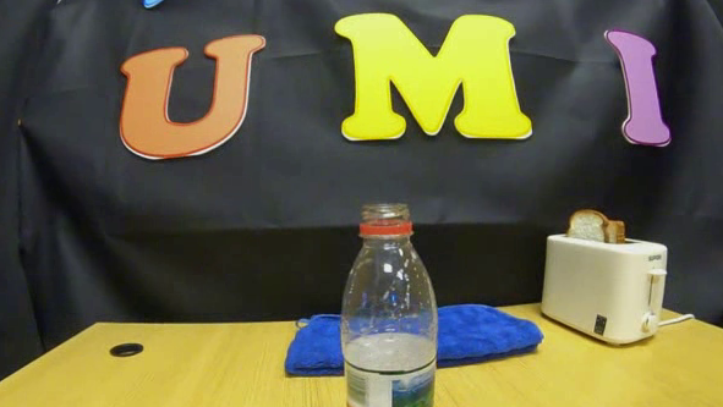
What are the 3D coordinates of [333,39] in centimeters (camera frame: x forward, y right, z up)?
(64.2, -4.5, 33.9)

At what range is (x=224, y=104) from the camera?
2.042 ft

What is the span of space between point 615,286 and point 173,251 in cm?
67.5

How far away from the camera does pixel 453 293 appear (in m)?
0.62

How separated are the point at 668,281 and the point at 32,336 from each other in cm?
118.7

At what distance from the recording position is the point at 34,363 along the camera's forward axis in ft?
1.11

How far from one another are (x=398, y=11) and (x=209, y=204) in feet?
1.71

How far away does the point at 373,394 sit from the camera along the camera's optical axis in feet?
0.61

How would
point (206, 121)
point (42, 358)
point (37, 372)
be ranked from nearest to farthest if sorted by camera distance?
1. point (37, 372)
2. point (42, 358)
3. point (206, 121)

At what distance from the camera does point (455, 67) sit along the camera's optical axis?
63.7 centimetres

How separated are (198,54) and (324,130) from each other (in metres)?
0.31

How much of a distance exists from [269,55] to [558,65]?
1.743 ft

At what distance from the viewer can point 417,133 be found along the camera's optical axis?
62.5cm

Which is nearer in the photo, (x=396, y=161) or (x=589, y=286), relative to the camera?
(x=589, y=286)

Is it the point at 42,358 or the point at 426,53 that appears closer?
the point at 42,358

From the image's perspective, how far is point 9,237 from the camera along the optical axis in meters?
0.48

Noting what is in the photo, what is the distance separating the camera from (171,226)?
23.02 inches

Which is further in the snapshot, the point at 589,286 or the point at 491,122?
the point at 491,122

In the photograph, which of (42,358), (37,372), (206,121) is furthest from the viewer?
(206,121)

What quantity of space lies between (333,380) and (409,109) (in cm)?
48.3

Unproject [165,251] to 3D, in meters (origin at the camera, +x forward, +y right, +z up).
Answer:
(0.588, -0.329, -0.081)

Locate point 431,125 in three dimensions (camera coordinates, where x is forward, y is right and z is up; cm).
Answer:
(62.6, 11.5, 15.0)

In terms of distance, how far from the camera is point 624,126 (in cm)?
60.0
